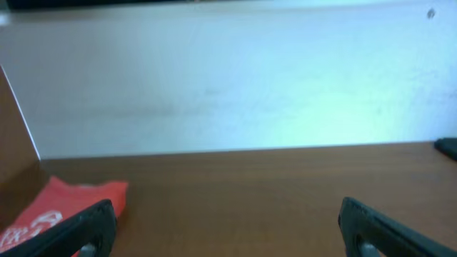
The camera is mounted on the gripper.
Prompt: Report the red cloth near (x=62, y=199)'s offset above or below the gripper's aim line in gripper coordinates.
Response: 21.3 cm down

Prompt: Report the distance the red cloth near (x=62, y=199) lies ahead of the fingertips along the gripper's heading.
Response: 23.1 cm

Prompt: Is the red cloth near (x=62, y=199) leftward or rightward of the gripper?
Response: Left

